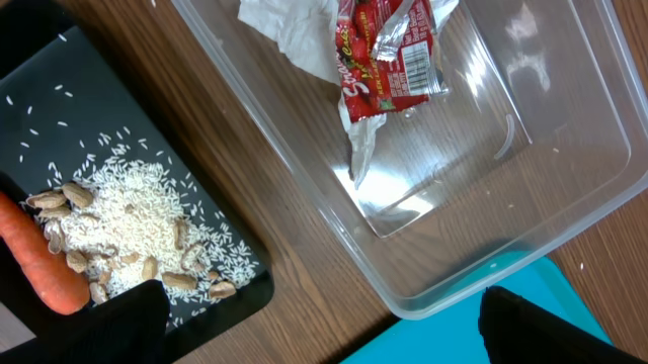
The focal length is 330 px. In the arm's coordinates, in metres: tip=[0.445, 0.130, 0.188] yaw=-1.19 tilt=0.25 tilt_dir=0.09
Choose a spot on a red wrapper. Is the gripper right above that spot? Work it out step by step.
Red wrapper: at (390, 51)
Where the gripper would land: (312, 204)
Offset right in the picture ≈ 0.052 m
Offset up in the picture ≈ 0.091 m
Picture right, in the arm's axes = (cos(yaw), sin(yaw)) = (cos(-1.19), sin(-1.19)) = (0.372, -0.928)
Picture up, in the arm's axes = (-sin(yaw), cos(yaw)) = (0.928, 0.372)
Move = offset right × picture right + offset up × picture up = 0.052 × (0.372, -0.928) + 0.091 × (0.928, 0.372) = (0.104, -0.014) m
New position = tip + move = (0.445, 0.130) + (0.104, -0.014) = (0.549, 0.116) m
Distance to move = √(0.104² + (-0.014)²) = 0.105 m
Lined up (within 0.02 m)? 0.105 ≥ 0.02, so no
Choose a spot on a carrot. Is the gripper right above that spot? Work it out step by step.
Carrot: at (36, 273)
Where the gripper would land: (312, 204)
Offset right in the picture ≈ -0.220 m
Offset up in the picture ≈ -0.075 m
Picture right, in the arm's axes = (cos(yaw), sin(yaw)) = (cos(-1.19), sin(-1.19)) = (0.372, -0.928)
Picture up, in the arm's axes = (-sin(yaw), cos(yaw)) = (0.928, 0.372)
Move = offset right × picture right + offset up × picture up = -0.220 × (0.372, -0.928) + (-0.075) × (0.928, 0.372) = (-0.151, 0.176) m
New position = tip + move = (0.445, 0.130) + (-0.151, 0.176) = (0.294, 0.306) m
Distance to move = √((-0.151)² + 0.176²) = 0.232 m
Lined up (within 0.02 m)? 0.232 ≥ 0.02, so no
